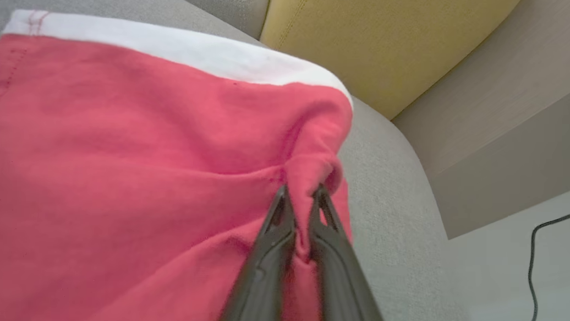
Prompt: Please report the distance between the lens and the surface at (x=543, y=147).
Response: 33.7 cm

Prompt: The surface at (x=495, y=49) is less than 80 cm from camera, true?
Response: Yes

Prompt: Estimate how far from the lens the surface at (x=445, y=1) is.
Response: 34.5 cm

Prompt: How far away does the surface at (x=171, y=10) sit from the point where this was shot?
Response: 28.7 cm

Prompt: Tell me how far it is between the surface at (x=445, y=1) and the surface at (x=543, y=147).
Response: 23.4 cm

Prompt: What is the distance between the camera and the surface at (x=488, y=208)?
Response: 44.8 cm

